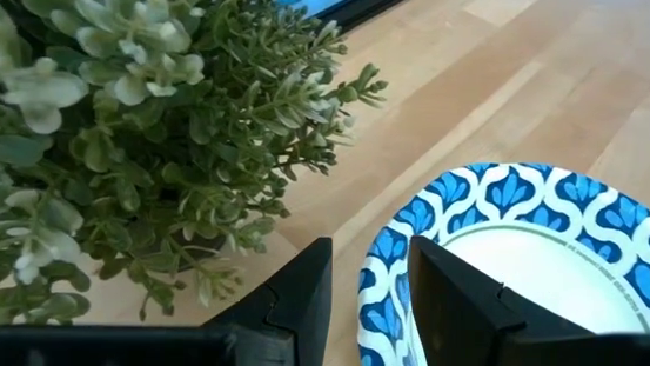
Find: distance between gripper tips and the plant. 7cm
